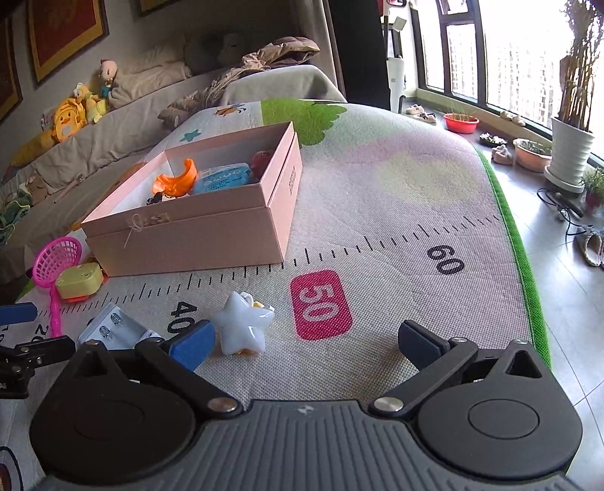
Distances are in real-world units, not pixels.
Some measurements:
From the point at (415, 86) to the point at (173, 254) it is 4021mm.
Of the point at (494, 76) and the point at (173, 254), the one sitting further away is the point at (494, 76).
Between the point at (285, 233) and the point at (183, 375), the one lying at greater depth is the point at (285, 233).
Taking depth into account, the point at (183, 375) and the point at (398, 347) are 106mm apart.
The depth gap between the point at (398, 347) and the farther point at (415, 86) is 2987mm.
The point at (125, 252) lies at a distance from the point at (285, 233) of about 154mm.
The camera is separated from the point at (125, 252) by 226mm.
